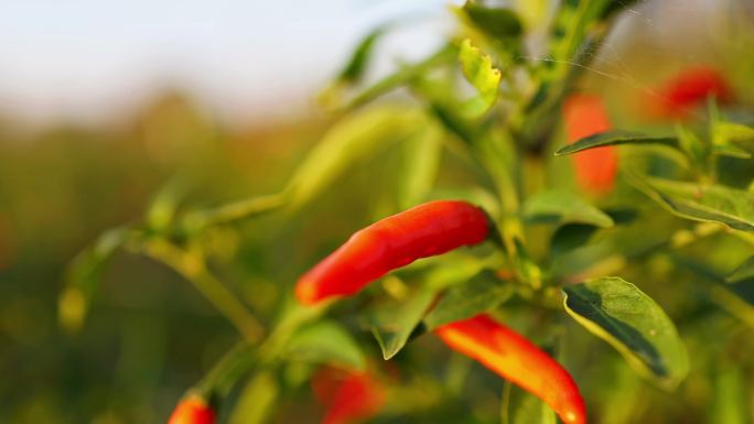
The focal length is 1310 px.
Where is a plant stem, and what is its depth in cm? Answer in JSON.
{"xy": [206, 285], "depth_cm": 41.0}
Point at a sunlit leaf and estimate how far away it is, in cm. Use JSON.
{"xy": [351, 148], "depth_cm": 39.2}
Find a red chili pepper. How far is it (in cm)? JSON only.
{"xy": [392, 247], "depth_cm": 28.5}
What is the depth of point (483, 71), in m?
0.297
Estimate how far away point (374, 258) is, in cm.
28.3
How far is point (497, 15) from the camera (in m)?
0.317
